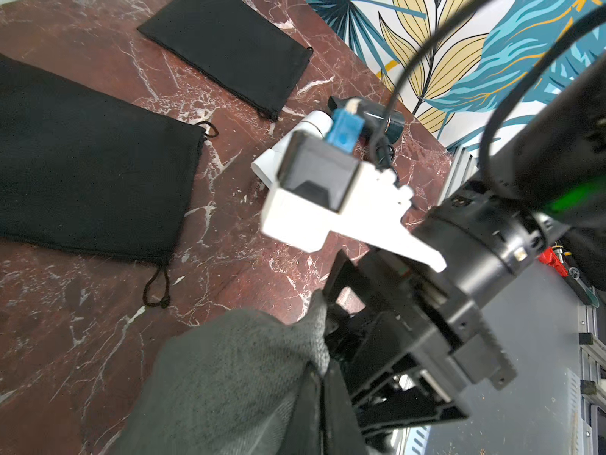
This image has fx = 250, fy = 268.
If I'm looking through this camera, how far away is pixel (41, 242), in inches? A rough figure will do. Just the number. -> 12
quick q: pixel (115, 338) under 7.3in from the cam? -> No.
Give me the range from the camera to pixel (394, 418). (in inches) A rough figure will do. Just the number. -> 5
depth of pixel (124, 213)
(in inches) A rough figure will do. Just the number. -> 13
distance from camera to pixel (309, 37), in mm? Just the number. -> 596
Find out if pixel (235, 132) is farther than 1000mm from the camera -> No.
